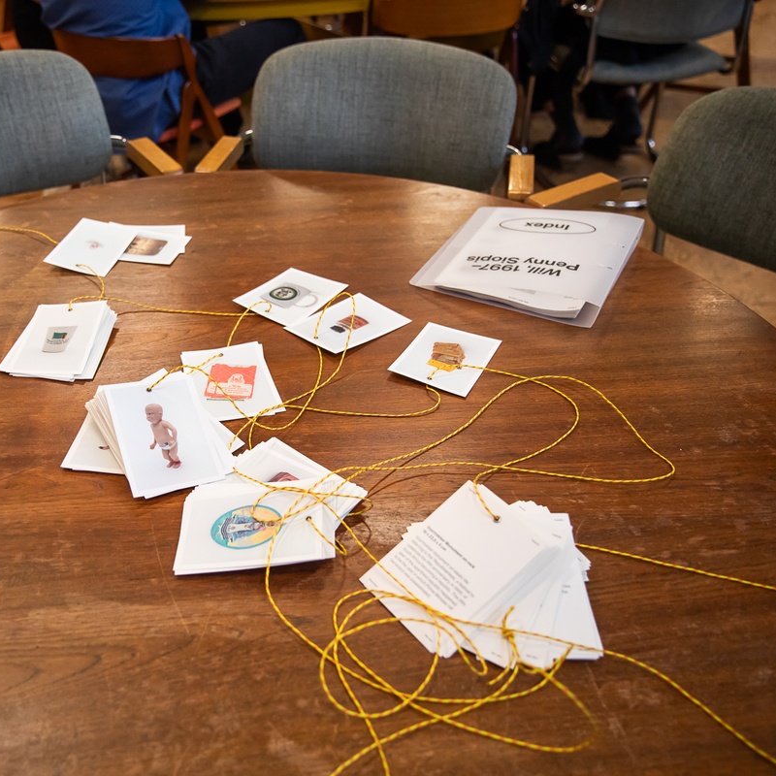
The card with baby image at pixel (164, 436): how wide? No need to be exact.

96 millimeters

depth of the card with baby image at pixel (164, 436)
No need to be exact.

958 millimeters

